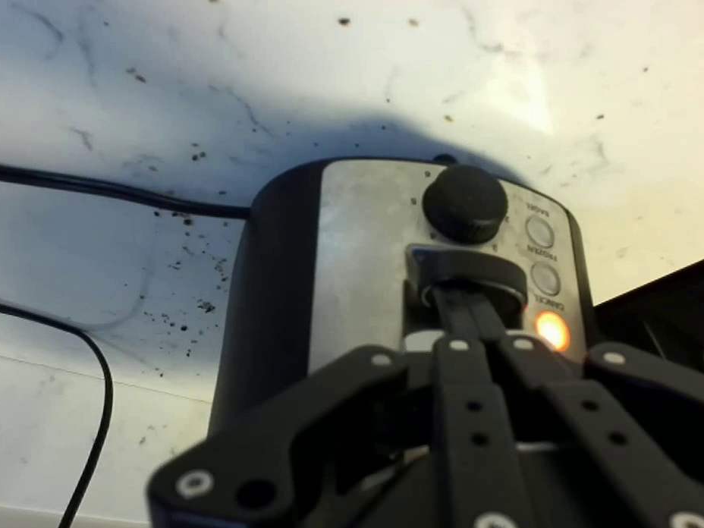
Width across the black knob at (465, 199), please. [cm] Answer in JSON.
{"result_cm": 2.9}
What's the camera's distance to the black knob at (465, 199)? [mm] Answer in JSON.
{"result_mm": 200}
